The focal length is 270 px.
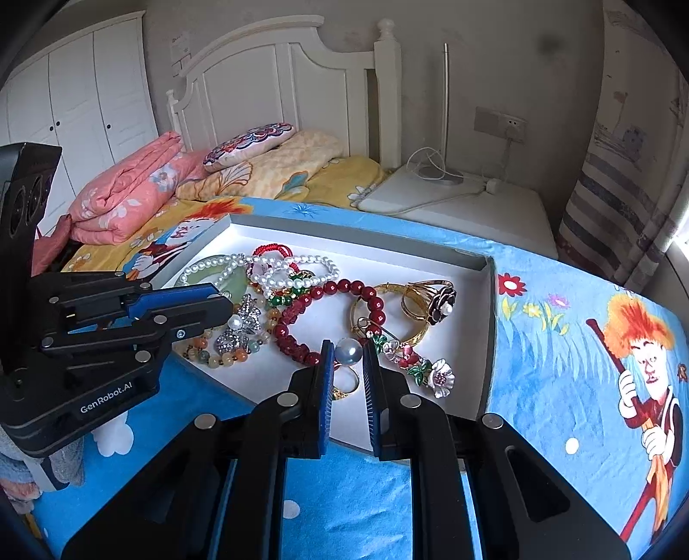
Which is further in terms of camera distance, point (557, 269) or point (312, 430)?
point (557, 269)

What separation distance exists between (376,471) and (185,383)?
0.15m

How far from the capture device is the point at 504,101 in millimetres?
585

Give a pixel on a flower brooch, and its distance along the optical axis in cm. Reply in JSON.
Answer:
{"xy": [439, 374], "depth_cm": 14.6}

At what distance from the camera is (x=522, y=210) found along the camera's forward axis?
606mm

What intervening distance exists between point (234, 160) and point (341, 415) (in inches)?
34.53

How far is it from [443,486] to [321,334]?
0.503 feet

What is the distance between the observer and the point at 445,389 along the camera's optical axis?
144mm

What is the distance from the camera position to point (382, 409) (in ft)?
0.25

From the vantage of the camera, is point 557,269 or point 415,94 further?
point 415,94

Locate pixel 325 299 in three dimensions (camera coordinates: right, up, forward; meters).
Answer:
(-0.017, -0.011, 0.217)

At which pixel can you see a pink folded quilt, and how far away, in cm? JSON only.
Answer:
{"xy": [128, 185], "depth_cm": 69.7}

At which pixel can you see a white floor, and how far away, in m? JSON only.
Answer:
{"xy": [465, 334], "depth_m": 0.178}

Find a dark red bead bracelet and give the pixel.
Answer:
(297, 318)

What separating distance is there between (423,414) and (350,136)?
1.03 metres

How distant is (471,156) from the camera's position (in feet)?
2.51

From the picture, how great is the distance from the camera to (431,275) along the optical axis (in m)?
0.23

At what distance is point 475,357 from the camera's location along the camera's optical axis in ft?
0.52

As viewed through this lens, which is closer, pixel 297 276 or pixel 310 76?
pixel 297 276

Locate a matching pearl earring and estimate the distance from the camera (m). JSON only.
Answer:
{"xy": [348, 350], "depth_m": 0.122}

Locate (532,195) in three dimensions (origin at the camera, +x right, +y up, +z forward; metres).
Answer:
(0.610, 0.294, 0.680)

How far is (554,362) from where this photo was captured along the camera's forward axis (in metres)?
0.15
